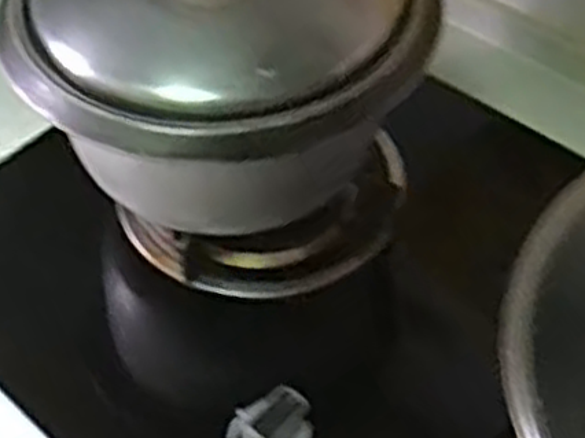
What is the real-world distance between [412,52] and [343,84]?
5.1 centimetres

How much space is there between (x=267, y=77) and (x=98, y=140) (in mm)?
105

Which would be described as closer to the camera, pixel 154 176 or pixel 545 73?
pixel 154 176

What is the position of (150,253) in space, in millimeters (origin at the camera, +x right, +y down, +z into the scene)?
(-105, 25, 714)

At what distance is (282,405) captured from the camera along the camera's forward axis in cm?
60.3

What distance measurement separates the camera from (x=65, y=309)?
805 mm

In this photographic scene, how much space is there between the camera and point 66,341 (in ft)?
2.645

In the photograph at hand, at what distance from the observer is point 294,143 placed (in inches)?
21.30

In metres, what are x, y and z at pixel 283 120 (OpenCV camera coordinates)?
(-0.005, -0.056, 0.541)

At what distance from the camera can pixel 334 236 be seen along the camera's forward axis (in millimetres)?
733

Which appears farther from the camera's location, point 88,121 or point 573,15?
point 573,15

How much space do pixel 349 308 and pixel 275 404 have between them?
0.998 ft

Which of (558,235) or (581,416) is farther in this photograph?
(581,416)

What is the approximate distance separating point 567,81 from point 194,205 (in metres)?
0.382

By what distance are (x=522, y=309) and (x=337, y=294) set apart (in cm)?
40.1

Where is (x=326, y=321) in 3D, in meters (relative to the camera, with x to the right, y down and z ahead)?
(0.030, 0.091, 0.870)

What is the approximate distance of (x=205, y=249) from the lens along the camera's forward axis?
2.235 ft

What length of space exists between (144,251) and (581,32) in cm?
40.5

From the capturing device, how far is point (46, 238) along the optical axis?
0.789m

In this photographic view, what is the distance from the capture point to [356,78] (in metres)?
0.562

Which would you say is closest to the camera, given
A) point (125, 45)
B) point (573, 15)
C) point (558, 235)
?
point (558, 235)

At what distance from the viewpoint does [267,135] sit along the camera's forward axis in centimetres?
53.6

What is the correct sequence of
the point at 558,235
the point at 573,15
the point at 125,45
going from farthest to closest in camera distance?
the point at 573,15 > the point at 125,45 > the point at 558,235
